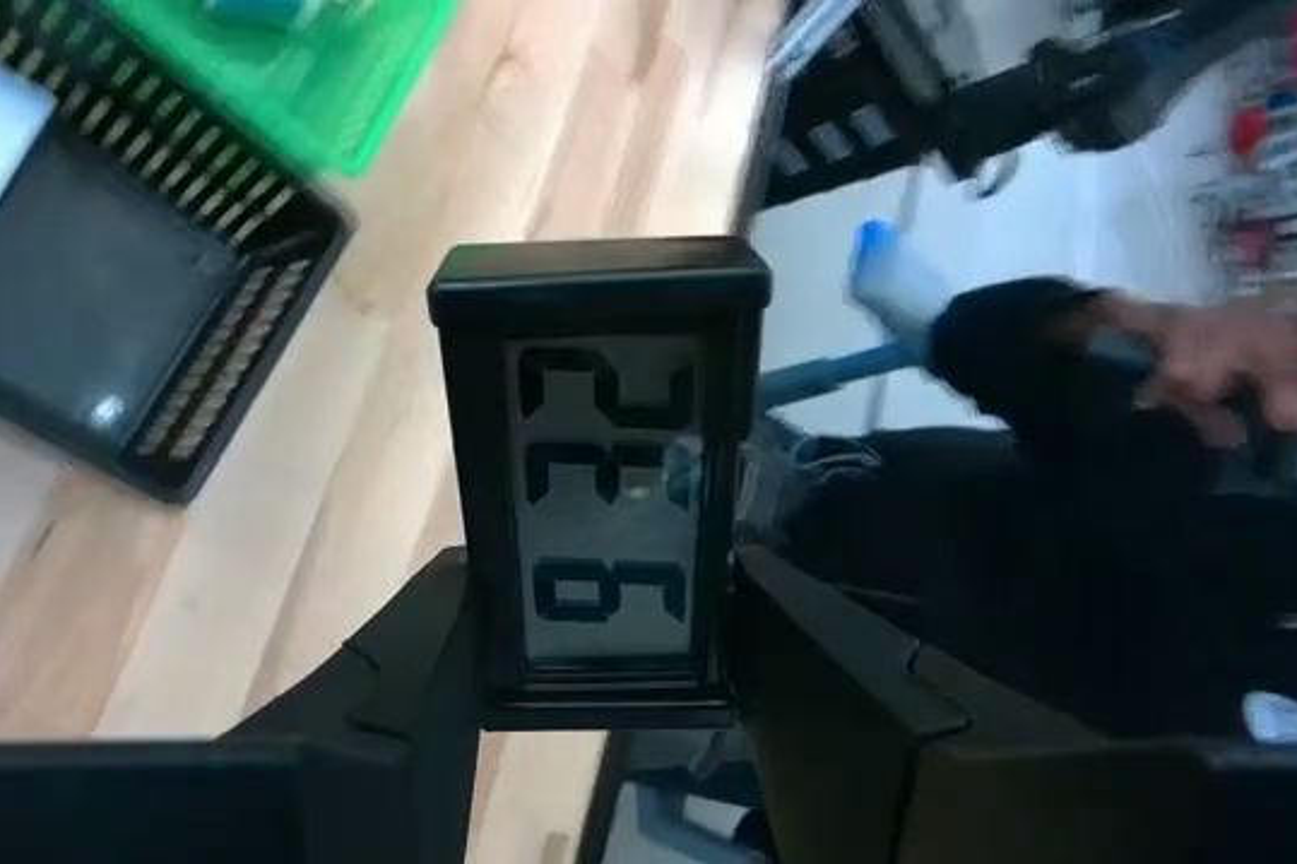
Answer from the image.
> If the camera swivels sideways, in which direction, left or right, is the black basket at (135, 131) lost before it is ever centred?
right
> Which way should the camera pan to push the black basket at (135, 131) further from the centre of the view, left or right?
right
